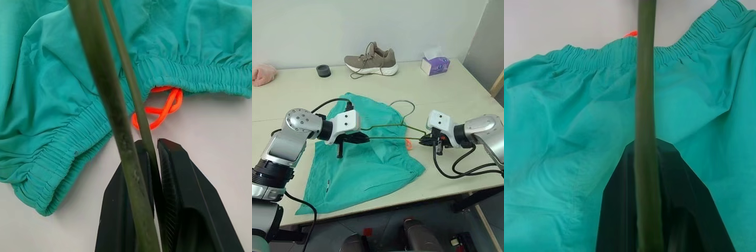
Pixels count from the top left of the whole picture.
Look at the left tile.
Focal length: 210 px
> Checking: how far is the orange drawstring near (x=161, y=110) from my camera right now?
Roughly 13.9 cm from the viewpoint.
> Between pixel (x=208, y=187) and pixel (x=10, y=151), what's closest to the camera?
Pretty sure it's pixel (x=208, y=187).
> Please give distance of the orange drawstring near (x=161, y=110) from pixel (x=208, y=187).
Best guess: 7.9 cm.
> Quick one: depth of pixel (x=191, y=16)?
I'd estimate 14.3 cm.
